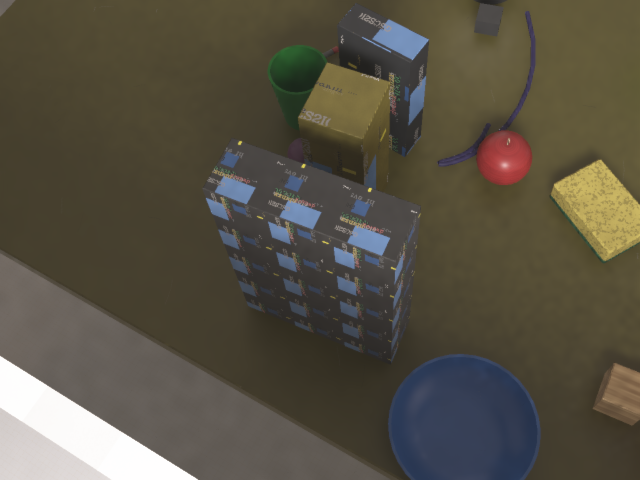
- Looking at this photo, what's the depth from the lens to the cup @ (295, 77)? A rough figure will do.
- 39 inches.
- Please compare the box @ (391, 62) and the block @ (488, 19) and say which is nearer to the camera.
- The box.
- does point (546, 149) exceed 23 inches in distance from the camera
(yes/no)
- Yes.
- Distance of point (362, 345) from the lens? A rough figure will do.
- 34 inches.
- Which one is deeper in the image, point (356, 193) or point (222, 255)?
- Point (222, 255).
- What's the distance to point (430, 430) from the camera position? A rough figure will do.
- 33 inches.
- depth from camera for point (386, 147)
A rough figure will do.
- 35 inches.
